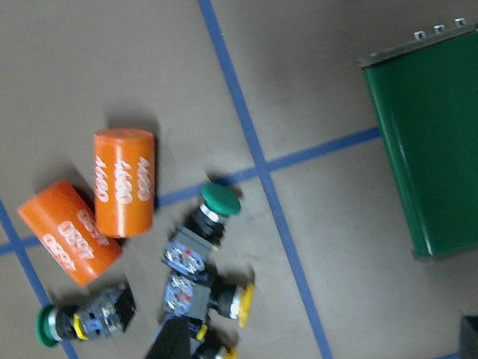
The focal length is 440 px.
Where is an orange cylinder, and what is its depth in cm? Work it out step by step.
Location: (58, 216)
Opposite edges: (39, 193), (103, 272)
Span in pixels = sqrt((103 - 39)^2 + (272 - 193)^2) = 102 px
Actual span ≈ 8.3 cm
Distance from the camera = focal length * actual span / span in pixels = 440 * 8.3 / 102 = 35.8 cm
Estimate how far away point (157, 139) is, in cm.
38.7
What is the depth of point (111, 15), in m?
0.363
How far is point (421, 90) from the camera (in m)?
0.306
